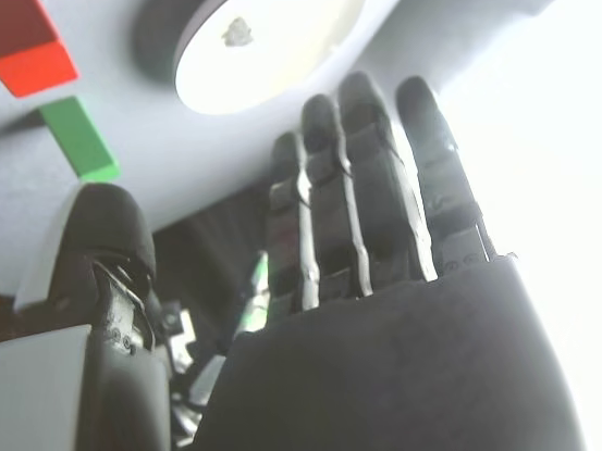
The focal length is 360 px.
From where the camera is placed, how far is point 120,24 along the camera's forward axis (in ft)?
0.83

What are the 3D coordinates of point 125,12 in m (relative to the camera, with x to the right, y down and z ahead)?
(-0.113, -0.138, 0.246)

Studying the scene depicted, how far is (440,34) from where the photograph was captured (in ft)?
1.59

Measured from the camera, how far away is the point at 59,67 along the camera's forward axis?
0.567 feet

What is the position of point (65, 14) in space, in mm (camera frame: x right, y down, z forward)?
(-136, -123, 222)

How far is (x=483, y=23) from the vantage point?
0.44 metres

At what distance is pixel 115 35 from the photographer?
25.8cm

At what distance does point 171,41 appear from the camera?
29.5 cm

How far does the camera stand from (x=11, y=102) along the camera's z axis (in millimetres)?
259

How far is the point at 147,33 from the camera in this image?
27.2 centimetres

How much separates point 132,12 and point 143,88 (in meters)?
0.09

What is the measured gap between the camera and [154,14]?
0.26m

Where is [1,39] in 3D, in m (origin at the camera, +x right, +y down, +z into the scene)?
(-0.121, -0.075, 0.154)
